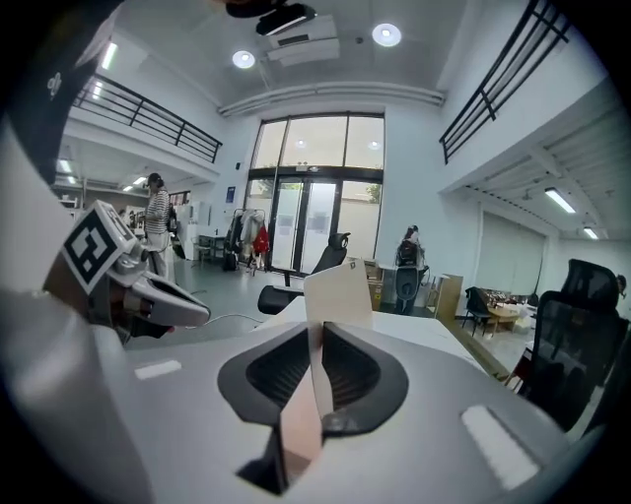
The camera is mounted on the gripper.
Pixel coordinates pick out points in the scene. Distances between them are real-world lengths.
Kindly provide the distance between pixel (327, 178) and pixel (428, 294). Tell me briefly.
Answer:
Around 10.6 ft, point to point.
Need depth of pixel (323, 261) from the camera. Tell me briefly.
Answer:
I'd say 4.7 ft.
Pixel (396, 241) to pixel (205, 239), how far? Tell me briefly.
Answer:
Approximately 15.1 ft.
